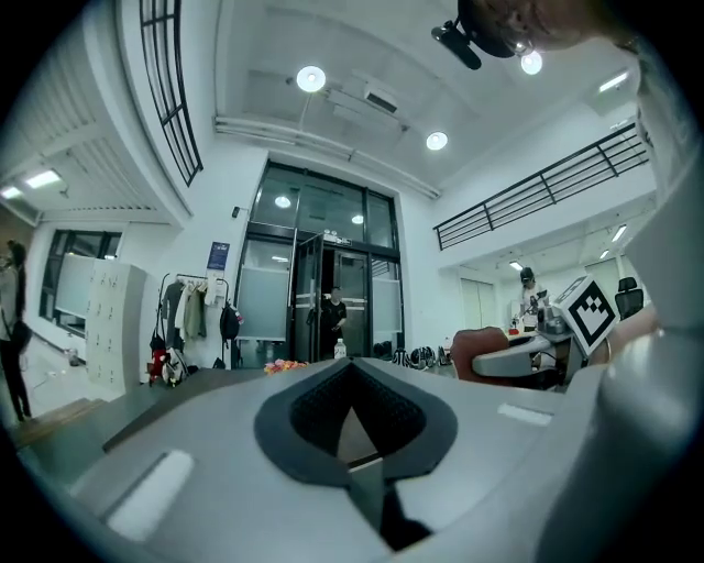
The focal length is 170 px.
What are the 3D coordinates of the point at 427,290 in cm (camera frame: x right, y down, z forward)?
(189.1, 35.3, 399.1)

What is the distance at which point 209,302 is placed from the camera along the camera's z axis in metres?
1.78

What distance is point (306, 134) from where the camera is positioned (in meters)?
2.80

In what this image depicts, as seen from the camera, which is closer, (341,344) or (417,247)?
(341,344)

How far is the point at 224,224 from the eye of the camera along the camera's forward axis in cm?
226.9

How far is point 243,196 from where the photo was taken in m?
2.49

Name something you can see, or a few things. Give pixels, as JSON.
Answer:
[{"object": "flowers", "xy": [286, 365]}]

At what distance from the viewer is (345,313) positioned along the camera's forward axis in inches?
124.79

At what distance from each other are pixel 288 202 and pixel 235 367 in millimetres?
3302

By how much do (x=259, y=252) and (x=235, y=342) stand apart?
1619 millimetres

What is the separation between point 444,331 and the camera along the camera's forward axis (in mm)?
4011

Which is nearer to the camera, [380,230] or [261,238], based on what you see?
[261,238]

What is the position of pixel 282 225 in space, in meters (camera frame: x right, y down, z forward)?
(-1.375, -1.000, 3.041)

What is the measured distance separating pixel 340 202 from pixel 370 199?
96.2 centimetres

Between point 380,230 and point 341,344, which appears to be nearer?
point 341,344

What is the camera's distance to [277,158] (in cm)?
313.9

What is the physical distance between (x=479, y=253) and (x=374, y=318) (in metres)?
2.97

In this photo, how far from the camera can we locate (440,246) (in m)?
4.49
